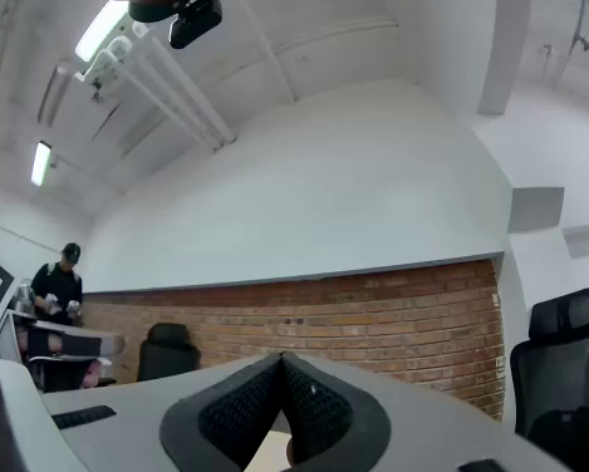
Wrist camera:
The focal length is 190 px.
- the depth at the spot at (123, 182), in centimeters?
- approx. 234.5 cm
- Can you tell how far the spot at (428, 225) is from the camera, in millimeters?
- approx. 805 mm
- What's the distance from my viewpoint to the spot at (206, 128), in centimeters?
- approx. 155.0 cm
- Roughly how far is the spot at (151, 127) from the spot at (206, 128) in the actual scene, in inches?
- approx. 32.8 in
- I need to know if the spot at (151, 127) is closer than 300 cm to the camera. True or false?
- true
